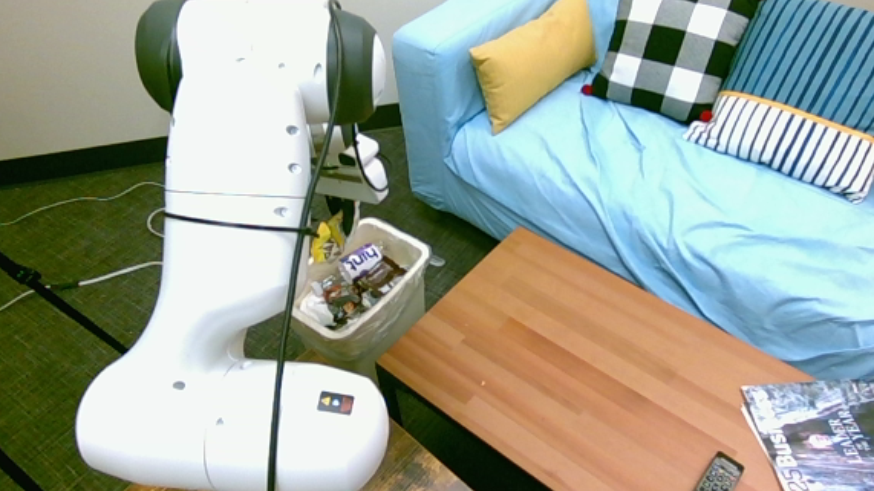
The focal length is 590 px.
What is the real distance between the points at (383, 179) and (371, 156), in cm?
5.1
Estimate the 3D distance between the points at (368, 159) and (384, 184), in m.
0.064
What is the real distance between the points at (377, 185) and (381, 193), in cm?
2.1
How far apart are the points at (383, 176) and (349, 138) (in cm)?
15.2
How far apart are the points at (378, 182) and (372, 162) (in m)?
0.037
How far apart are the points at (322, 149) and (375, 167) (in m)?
0.147
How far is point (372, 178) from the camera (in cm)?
104.8
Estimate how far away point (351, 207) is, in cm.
114.0
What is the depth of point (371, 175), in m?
1.045
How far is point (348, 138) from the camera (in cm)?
92.9
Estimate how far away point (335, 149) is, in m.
0.934
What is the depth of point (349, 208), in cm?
113.6
